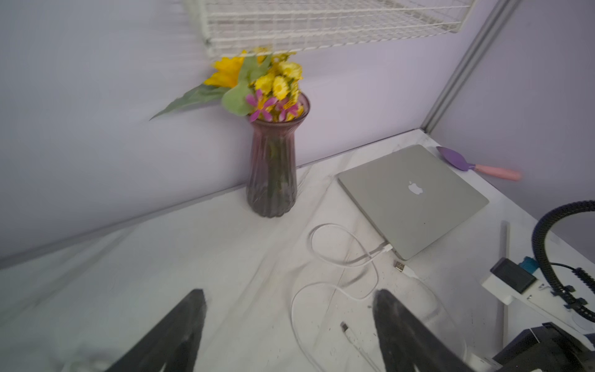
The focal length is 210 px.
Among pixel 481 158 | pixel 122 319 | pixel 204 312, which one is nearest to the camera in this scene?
pixel 204 312

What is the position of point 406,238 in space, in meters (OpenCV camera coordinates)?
(0.224, 0.102, 0.414)

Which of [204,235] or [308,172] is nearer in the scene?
[204,235]

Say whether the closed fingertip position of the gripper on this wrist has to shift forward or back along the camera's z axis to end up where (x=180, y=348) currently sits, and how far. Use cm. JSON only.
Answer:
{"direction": "back", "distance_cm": 2.0}

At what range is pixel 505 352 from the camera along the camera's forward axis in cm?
28.6

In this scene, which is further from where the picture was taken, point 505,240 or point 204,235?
point 505,240

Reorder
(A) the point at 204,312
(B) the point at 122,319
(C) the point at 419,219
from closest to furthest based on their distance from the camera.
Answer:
(A) the point at 204,312, (B) the point at 122,319, (C) the point at 419,219

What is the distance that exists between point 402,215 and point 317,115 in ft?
0.90

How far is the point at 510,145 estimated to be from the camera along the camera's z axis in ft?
1.90

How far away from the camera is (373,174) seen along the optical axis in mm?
516

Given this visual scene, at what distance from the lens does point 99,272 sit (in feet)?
1.08

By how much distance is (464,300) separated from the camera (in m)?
0.36

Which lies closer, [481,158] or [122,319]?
[122,319]

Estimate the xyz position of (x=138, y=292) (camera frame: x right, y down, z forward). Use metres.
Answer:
(-0.237, 0.155, 0.318)

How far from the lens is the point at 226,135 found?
390 millimetres

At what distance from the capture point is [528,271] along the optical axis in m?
0.26

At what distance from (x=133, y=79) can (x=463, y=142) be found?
2.824ft

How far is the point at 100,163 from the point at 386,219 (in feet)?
1.71

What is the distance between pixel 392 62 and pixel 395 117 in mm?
179

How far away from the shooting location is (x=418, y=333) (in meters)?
0.07

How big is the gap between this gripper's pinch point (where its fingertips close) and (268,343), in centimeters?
26.0

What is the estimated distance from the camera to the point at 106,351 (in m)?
0.27

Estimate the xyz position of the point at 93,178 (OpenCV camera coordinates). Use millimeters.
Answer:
(-326, -8, 339)

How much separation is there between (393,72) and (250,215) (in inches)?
17.45

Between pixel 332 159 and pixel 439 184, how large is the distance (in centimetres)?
27.1

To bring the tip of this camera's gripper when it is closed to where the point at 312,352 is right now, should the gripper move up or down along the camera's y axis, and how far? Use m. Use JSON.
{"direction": "down", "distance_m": 0.172}

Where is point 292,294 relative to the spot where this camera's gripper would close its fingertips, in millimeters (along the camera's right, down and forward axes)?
(-2, 117, 244)
